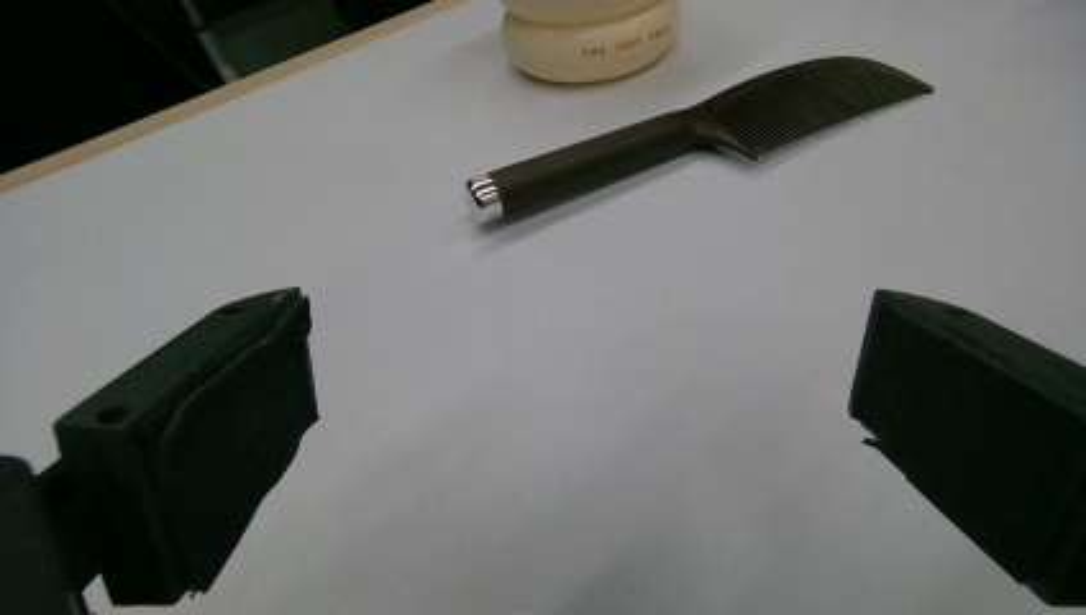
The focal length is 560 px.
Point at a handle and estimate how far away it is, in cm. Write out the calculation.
Position in the image: (521, 188)
Edge pixels: (576, 143), (590, 187)
Apparent size = sqrt((590 - 576)^2 + (187 - 143)^2) = 46 px
True size: about 1.9 cm
Distance = focal length * true size / apparent size = 560 * 1.9 / 46 = 23.1 cm
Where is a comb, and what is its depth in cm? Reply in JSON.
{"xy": [813, 96], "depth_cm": 25.5}
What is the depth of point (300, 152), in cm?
30.6
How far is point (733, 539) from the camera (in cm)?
13.5
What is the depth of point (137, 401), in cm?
6.1
